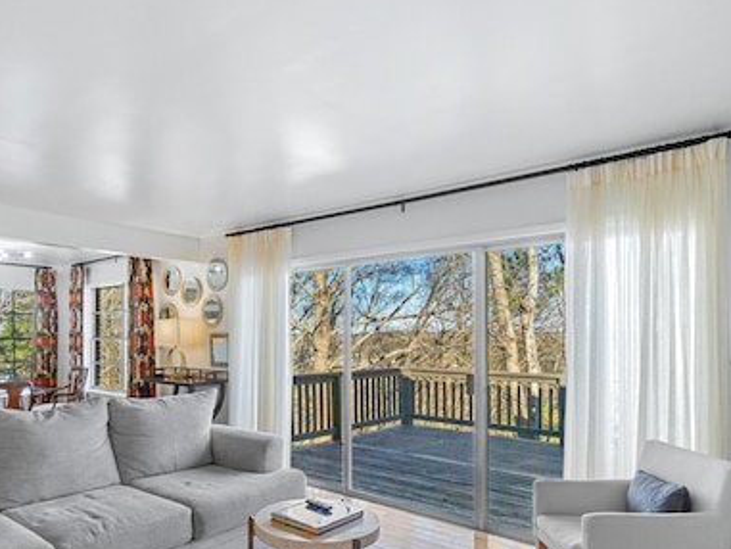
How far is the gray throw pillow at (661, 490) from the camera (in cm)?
231.2
